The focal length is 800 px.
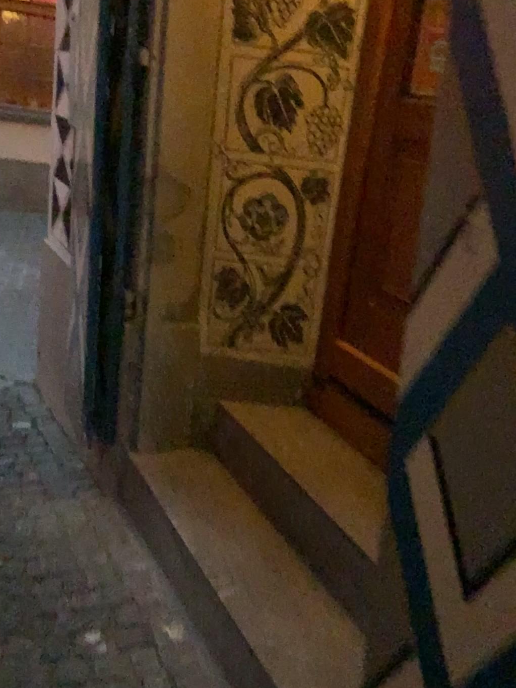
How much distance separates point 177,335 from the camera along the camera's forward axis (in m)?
2.72

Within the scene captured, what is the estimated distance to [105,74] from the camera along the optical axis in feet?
8.41

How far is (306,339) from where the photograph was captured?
2.68 metres

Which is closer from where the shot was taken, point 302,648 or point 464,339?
point 464,339

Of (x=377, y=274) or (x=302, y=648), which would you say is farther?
(x=377, y=274)

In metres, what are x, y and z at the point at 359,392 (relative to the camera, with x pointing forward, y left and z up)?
(2.46, -0.31, -0.15)

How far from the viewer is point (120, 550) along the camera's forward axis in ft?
8.12

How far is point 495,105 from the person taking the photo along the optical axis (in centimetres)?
88

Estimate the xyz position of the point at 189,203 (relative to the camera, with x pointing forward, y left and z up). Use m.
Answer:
(2.58, 0.22, 0.45)

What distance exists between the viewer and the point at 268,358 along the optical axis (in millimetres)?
2688

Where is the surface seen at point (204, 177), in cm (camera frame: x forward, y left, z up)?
(254, 17, 53)

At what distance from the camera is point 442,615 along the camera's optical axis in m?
1.03

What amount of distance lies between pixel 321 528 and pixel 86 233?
1.24 meters

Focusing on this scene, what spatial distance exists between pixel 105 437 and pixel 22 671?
88 cm

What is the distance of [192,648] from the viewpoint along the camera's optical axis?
6.71 feet

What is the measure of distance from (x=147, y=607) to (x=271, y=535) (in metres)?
0.39

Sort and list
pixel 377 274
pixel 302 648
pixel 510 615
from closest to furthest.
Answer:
pixel 510 615 < pixel 302 648 < pixel 377 274

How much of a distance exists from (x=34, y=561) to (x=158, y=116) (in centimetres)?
139

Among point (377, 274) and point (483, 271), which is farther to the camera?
point (377, 274)

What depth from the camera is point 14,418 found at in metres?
3.53

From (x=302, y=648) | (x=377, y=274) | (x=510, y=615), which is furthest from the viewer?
(x=377, y=274)

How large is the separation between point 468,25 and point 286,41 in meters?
1.61

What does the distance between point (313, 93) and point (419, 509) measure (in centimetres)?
170
